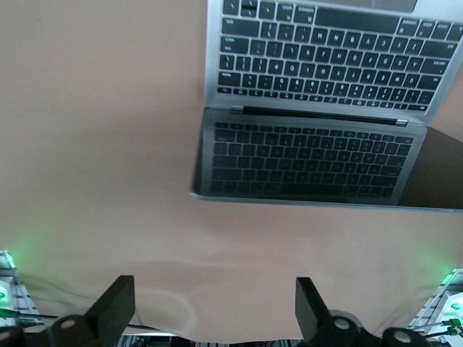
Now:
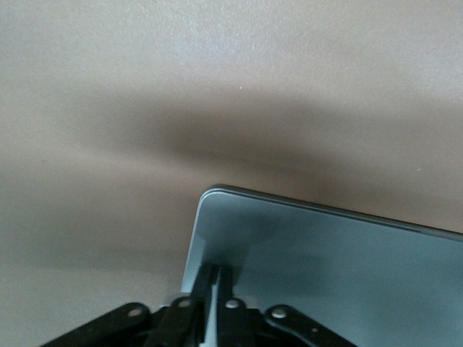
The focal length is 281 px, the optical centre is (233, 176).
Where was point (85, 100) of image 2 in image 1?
out of view
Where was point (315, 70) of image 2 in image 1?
out of view
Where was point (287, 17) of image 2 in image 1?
out of view
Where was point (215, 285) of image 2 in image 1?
on the gripper
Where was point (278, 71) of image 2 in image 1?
out of view
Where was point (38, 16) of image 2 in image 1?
out of view
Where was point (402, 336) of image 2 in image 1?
out of view
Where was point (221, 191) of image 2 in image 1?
out of view
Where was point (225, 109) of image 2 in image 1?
out of view
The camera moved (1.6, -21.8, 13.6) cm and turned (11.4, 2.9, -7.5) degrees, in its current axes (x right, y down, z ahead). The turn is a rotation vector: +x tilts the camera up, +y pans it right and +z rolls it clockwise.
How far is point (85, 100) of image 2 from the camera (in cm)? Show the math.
Same point in image 1: out of view, so can't triangulate
Estimated depth ~ 13.2 cm
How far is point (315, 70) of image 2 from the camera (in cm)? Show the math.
Same point in image 1: out of view, so can't triangulate
Estimated depth ~ 13.0 cm
